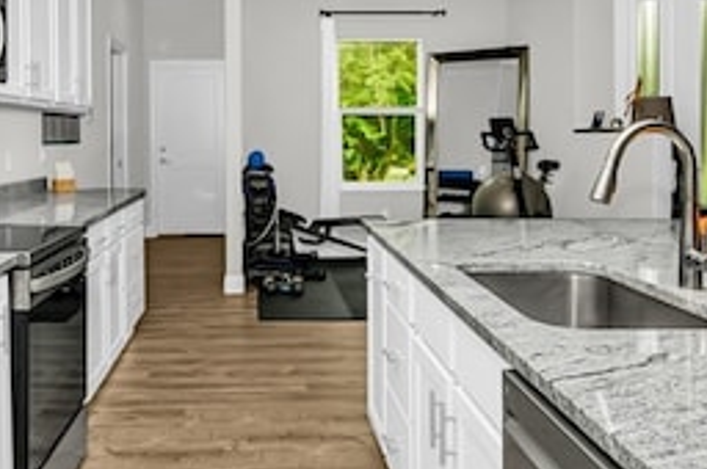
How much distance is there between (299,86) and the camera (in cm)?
756

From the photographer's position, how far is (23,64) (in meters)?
3.16

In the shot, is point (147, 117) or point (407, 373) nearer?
point (407, 373)

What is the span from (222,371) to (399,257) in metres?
1.92

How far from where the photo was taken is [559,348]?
1.36m

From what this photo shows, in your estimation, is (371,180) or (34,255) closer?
(34,255)

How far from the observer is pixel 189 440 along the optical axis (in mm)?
3232

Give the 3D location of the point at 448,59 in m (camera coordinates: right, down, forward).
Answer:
(0.84, -1.63, 7.27)

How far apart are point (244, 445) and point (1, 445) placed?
115 centimetres

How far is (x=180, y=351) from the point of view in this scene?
14.5 ft

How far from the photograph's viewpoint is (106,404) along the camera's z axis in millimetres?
3582

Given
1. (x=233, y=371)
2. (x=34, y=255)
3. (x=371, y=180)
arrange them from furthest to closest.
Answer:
(x=371, y=180)
(x=233, y=371)
(x=34, y=255)

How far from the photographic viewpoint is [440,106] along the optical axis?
291 inches

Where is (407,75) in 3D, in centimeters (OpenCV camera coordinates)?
(49, -154, 757)

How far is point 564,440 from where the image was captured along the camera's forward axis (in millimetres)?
1181

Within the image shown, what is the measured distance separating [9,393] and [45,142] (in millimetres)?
2824

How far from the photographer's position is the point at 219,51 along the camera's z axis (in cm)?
835

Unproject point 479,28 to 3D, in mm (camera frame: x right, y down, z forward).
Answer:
(1158, -1970, 7491)

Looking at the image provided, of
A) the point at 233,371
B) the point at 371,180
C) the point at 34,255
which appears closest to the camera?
the point at 34,255

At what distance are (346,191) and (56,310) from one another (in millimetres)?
5351

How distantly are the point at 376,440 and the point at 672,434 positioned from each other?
227 centimetres

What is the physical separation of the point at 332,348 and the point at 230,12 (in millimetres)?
2570

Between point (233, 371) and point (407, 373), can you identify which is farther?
point (233, 371)
